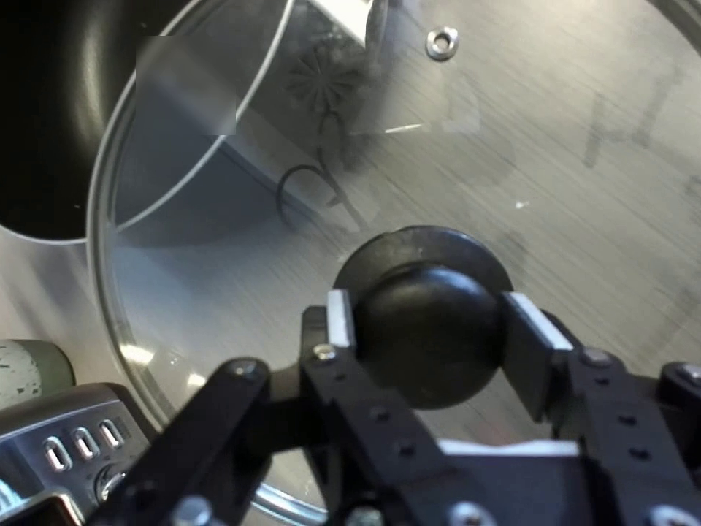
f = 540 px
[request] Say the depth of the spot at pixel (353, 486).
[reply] About 102 mm
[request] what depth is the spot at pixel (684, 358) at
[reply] About 230 mm
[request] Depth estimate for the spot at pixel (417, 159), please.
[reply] About 279 mm
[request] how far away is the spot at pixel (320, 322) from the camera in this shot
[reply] About 150 mm
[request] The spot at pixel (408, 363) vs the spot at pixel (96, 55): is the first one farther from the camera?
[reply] No
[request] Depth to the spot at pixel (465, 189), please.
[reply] About 269 mm
